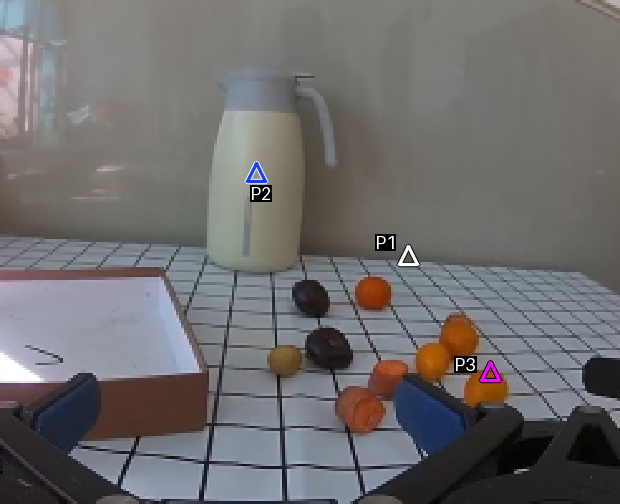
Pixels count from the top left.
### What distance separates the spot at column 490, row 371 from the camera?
12.9 inches, roughly.

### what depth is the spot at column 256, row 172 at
Its depth is about 22.2 inches.

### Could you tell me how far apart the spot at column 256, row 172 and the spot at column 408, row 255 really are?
Roughly 12.8 inches in a straight line.

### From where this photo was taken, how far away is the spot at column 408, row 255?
Maybe 29.9 inches.

